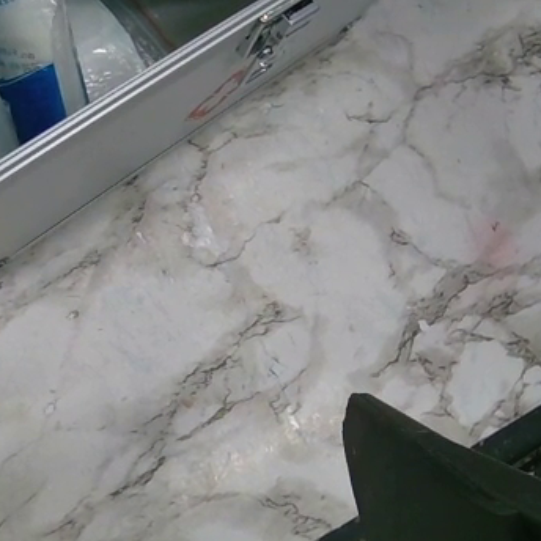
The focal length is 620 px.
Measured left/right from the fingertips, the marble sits 0.15 metres right.
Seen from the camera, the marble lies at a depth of 0.35 metres.
